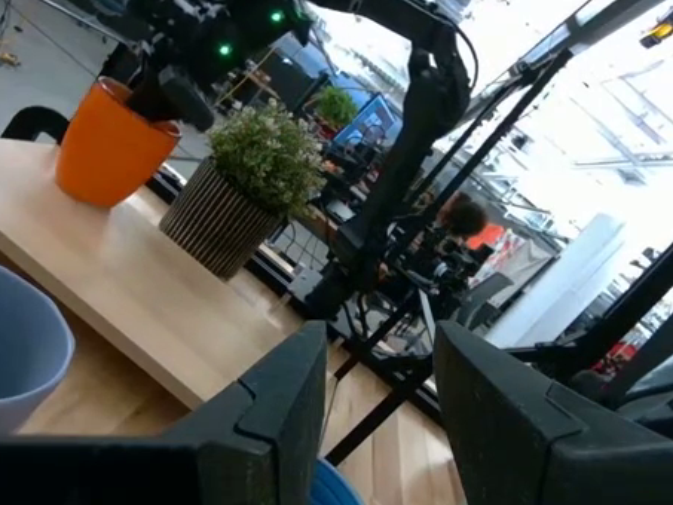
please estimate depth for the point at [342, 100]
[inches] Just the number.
109.6
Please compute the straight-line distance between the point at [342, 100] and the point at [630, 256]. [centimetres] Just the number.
242.3
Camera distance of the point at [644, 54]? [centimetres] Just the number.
307.7
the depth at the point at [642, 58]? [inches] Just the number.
123.2
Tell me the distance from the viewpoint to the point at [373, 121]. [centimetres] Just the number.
285.9
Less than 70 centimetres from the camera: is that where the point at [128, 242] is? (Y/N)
Y.
